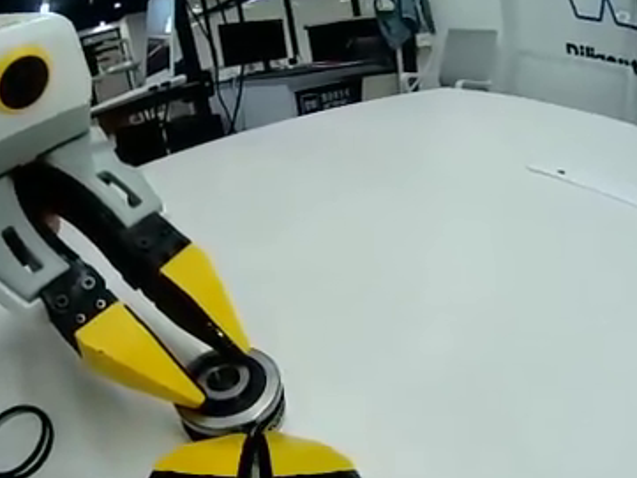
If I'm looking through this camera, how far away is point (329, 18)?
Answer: Approximately 3196 mm.
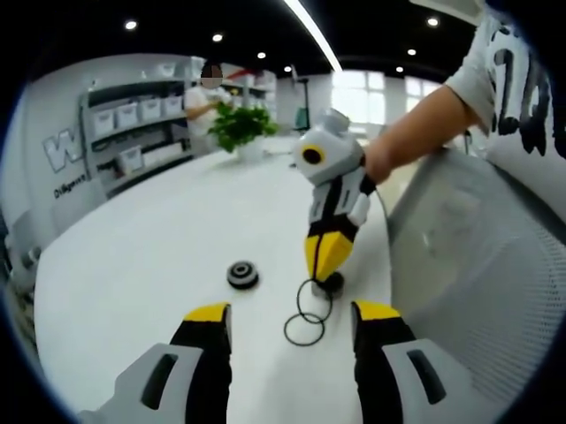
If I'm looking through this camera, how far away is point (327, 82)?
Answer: Approximately 3836 mm.
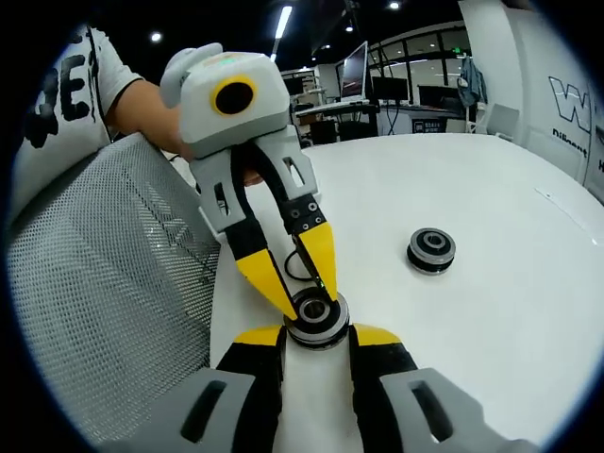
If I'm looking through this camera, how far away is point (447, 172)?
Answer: Approximately 288 mm.
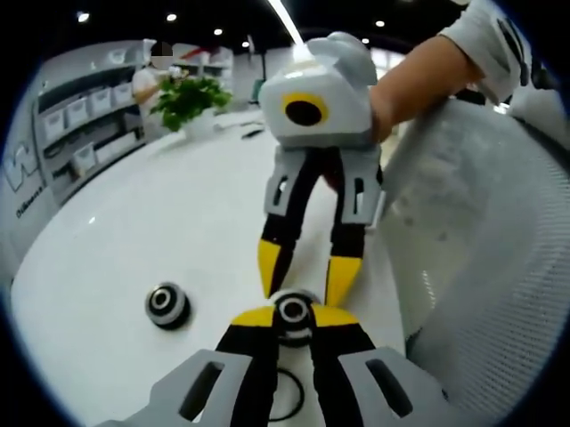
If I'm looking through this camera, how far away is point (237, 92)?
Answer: Approximately 3686 mm.
